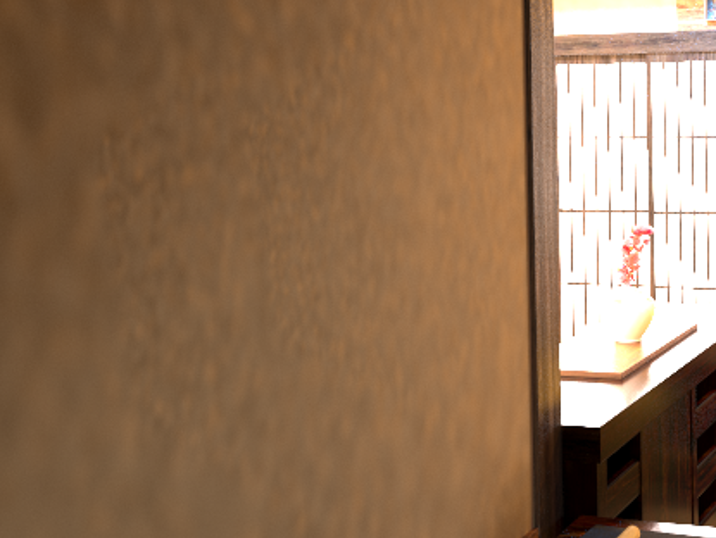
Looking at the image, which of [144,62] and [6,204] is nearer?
[6,204]

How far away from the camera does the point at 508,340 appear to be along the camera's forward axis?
3.69 m

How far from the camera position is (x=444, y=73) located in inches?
129

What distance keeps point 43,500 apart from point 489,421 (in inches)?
65.0

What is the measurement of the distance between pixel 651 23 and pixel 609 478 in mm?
3906

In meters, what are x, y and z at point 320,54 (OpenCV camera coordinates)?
(-0.07, -0.39, 2.76)

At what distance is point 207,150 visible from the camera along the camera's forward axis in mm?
2426

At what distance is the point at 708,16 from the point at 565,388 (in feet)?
11.7

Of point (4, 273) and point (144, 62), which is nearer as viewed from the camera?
point (4, 273)

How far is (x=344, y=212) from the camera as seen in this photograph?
2871 millimetres

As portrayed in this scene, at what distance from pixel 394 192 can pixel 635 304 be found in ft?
7.12

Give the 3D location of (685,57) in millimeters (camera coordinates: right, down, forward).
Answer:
(1647, -1054, 7548)

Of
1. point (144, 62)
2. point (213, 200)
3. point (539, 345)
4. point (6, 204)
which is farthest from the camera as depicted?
point (539, 345)

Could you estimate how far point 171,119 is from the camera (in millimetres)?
2327

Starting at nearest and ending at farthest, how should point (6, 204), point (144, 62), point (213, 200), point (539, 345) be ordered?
point (6, 204) < point (144, 62) < point (213, 200) < point (539, 345)

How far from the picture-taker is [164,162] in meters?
2.32

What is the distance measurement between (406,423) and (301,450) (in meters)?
0.46

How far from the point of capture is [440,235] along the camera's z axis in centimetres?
330

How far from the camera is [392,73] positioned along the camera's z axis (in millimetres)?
3044

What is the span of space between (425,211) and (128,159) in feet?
3.58

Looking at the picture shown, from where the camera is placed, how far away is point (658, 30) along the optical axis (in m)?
7.58

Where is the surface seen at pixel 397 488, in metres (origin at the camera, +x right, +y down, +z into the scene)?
(0.08, 0.43, 3.13)
